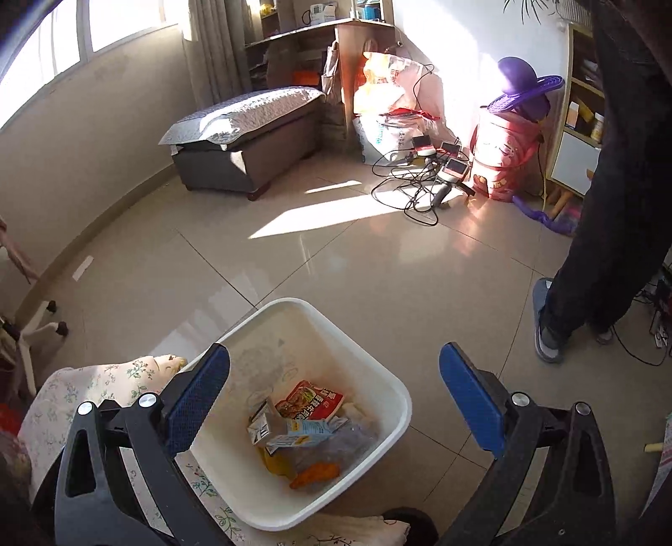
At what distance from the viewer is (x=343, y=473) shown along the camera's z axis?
0.306 meters

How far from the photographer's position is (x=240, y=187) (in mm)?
976

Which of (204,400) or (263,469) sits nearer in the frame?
(204,400)

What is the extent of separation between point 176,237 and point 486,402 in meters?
1.103

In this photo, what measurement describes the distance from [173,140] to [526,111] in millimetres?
1468

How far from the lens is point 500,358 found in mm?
476

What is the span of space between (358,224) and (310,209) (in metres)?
0.200

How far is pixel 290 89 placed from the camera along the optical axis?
0.940 metres

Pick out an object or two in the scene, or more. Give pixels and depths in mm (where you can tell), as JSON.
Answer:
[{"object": "floral tablecloth", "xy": [63, 427]}, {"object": "orange scrap", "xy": [315, 473], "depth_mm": 307}, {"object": "bin", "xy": [395, 416]}, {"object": "red snack wrapper", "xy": [313, 399], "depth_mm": 407}]

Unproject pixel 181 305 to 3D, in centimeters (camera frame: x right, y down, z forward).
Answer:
(-46.1, 9.3, 66.9)

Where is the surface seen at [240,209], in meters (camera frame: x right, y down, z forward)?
(-0.382, -0.261, 0.968)

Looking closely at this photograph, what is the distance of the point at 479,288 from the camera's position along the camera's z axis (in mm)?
610

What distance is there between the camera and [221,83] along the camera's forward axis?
1.087 m

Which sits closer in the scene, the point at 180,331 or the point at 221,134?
the point at 180,331

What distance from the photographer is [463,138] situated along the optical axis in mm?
1021

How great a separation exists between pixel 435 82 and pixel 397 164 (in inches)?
18.66

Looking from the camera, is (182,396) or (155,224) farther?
(155,224)

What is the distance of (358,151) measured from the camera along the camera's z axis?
3.902 ft
